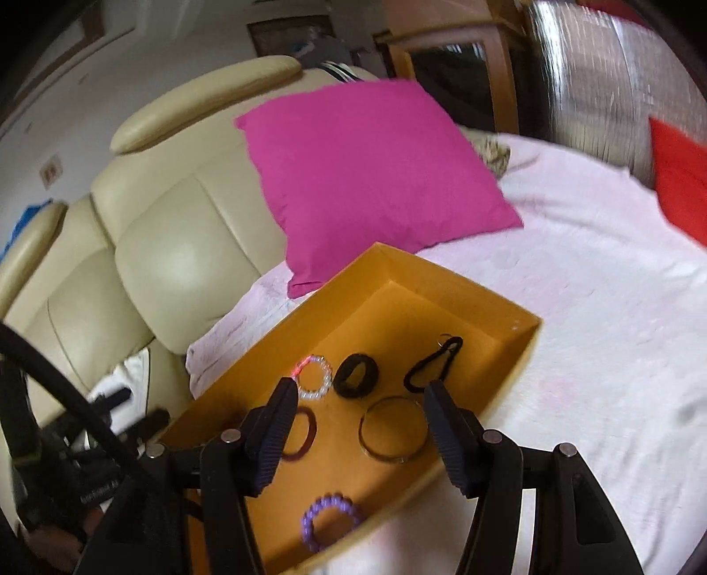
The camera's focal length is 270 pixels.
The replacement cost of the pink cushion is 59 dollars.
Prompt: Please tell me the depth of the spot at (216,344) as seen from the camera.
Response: About 15.0 inches

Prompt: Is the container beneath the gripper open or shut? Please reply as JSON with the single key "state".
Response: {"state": "open"}

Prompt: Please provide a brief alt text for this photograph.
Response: A robotic gripper is positioned over an open box of bracelets and bands on a bed, with cushions and a cream sofa behind it.

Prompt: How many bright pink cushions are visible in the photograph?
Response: One pink cushion

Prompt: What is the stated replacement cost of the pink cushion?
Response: The stated replacement cost of the pink cushion is 59 dollars.

